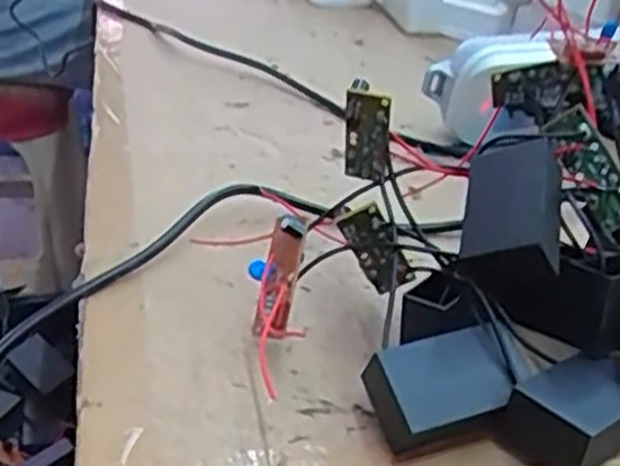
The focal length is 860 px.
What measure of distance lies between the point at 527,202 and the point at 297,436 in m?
0.120

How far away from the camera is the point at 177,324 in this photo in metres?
0.313

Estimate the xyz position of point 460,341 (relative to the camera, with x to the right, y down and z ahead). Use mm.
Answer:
(48, 35, 276)

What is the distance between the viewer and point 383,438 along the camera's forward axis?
0.270 m

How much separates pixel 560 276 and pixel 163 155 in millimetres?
232

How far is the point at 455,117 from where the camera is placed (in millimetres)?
479

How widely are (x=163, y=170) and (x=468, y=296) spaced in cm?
20.4

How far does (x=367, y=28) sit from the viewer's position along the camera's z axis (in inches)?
26.39

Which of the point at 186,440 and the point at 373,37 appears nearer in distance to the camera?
the point at 186,440

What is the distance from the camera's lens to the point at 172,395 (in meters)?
0.282

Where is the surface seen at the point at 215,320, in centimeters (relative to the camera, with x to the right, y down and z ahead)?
(-3.5, 3.2, 31.9)

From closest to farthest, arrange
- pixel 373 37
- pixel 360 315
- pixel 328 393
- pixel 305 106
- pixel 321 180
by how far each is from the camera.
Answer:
1. pixel 328 393
2. pixel 360 315
3. pixel 321 180
4. pixel 305 106
5. pixel 373 37

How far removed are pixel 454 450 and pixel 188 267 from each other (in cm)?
13.3

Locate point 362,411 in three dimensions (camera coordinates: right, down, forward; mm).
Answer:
(17, 58, 279)

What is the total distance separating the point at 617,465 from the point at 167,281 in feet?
0.578

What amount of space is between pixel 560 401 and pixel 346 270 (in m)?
0.117

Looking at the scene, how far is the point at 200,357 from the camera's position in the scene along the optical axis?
11.75 inches

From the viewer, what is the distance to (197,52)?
58.9 cm

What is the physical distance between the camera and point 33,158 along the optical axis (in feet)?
4.825

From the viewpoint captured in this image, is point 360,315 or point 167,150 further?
point 167,150

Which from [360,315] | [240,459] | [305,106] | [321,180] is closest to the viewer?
[240,459]

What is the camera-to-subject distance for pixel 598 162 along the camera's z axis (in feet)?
0.996

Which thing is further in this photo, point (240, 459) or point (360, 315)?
point (360, 315)
